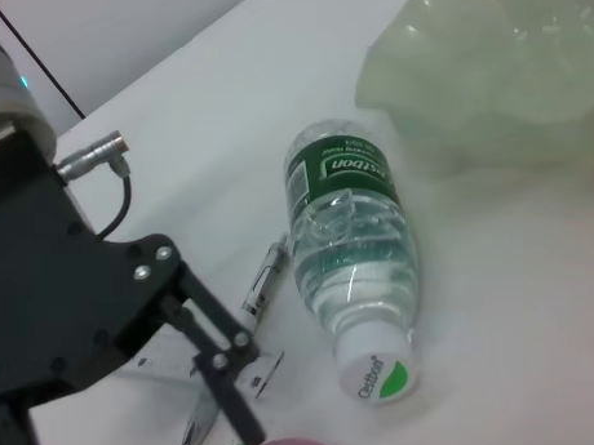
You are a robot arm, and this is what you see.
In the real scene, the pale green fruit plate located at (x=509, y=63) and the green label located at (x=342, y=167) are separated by 6.4 inches, point to point.
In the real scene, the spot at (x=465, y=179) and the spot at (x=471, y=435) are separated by 6.4 inches, point to point.
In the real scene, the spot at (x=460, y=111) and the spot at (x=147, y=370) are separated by 9.3 inches, point to point.
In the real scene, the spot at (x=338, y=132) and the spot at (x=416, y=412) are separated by 6.4 inches, point to point.
